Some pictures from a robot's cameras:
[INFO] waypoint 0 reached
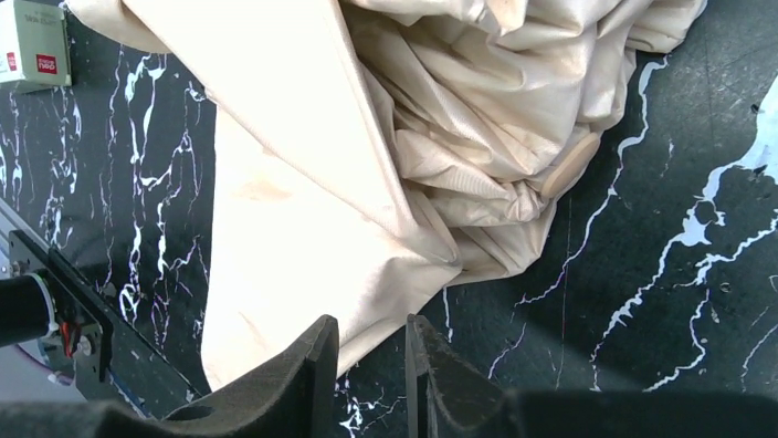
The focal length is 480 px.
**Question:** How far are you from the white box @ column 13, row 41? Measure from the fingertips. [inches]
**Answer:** 14.9 in

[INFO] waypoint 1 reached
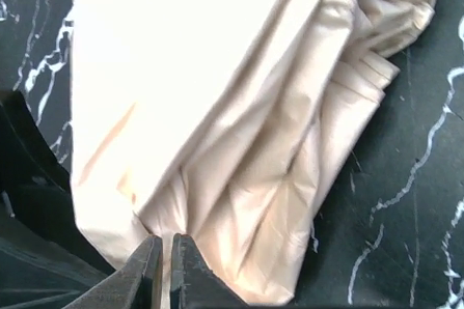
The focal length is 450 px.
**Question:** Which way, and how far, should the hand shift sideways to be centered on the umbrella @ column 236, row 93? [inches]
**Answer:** right: 1.0 in

